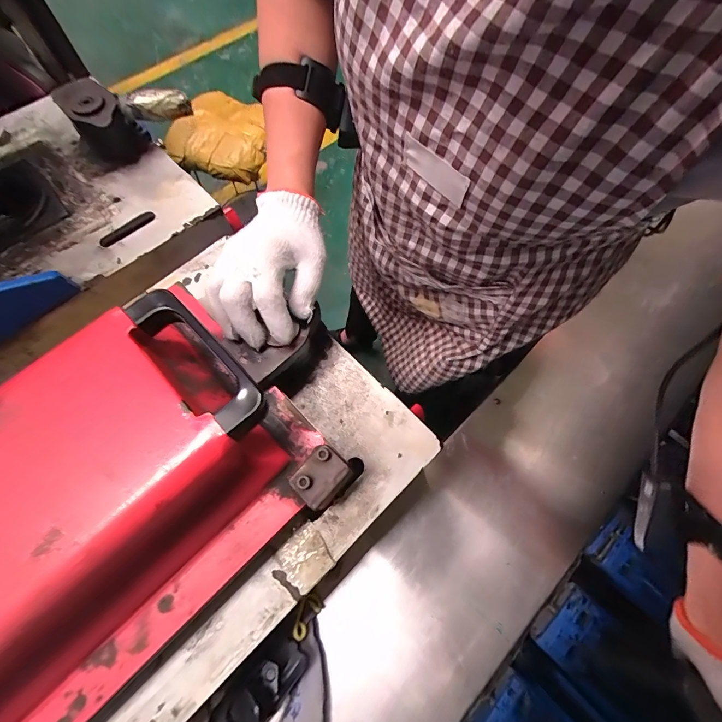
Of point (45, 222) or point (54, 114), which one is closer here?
point (45, 222)

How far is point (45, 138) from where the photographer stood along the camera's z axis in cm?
58.9

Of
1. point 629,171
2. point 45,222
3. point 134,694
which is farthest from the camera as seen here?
point 45,222

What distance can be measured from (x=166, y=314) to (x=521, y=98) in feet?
0.985

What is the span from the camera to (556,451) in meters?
0.556

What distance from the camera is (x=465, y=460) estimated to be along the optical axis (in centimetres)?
54.8

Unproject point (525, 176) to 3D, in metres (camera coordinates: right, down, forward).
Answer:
(0.098, -0.110, 0.218)

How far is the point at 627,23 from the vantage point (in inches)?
6.15

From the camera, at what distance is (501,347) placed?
0.496m

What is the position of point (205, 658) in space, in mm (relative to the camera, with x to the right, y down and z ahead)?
(-141, 269, 329)

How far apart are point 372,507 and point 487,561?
23.8 cm

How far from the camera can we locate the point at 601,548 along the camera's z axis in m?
0.528

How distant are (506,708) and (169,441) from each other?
526 mm

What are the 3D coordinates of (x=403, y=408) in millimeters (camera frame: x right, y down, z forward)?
(48, 54, 413)

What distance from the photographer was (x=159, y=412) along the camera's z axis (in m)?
0.376

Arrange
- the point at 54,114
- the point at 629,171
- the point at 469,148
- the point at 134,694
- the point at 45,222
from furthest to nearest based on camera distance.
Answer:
the point at 54,114 > the point at 45,222 > the point at 134,694 > the point at 469,148 > the point at 629,171

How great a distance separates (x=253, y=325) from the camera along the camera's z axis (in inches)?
13.67

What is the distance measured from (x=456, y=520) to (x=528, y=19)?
0.525 m

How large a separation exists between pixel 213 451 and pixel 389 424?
0.200 m

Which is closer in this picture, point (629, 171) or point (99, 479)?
point (629, 171)

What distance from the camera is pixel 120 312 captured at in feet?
1.023

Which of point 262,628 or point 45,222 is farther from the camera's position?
point 45,222

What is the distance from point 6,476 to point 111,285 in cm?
27.3
